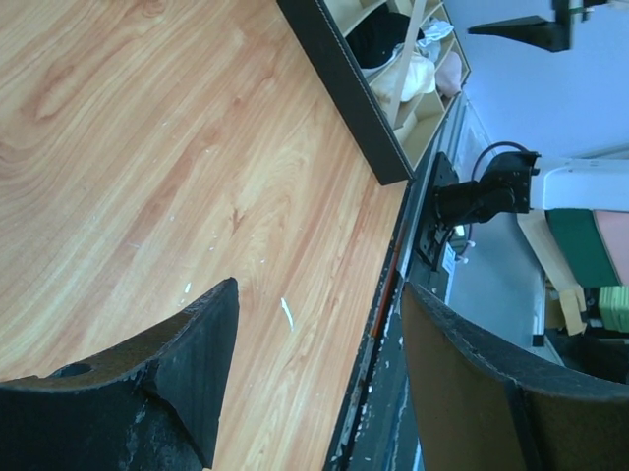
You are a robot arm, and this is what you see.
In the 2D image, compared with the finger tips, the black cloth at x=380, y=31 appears higher.
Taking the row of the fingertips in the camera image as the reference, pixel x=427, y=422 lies below it.
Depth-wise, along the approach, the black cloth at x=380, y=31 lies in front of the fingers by 42.9 centimeters.
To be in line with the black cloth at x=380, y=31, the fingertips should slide 6.9 centimeters to the right.
